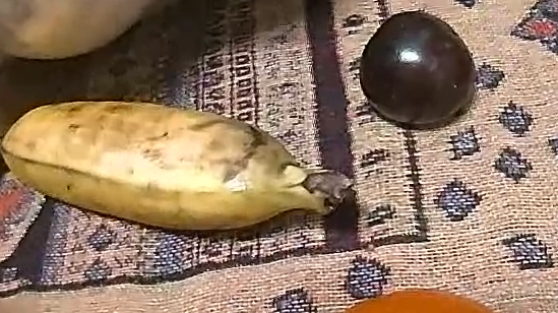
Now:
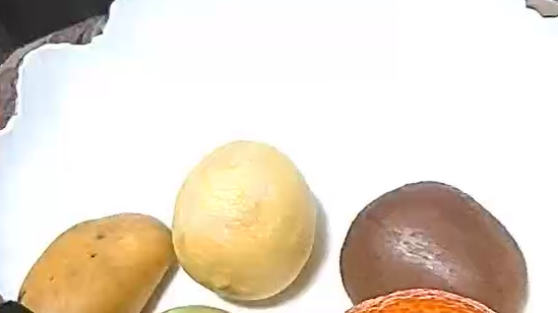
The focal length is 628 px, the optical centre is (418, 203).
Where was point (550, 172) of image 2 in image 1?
out of view
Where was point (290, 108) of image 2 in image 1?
out of view
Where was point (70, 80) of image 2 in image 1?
out of view
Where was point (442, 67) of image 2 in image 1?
out of view
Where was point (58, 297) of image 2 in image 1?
out of view
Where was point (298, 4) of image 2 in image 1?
out of view
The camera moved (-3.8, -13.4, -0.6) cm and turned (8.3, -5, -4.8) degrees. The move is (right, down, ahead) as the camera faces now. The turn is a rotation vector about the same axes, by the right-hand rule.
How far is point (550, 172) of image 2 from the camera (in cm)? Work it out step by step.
Match in image 1: out of view, so can't triangulate
Depth ≈ 23.5 cm
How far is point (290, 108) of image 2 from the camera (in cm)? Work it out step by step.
Match in image 1: out of view, so can't triangulate
Depth ≈ 29.3 cm
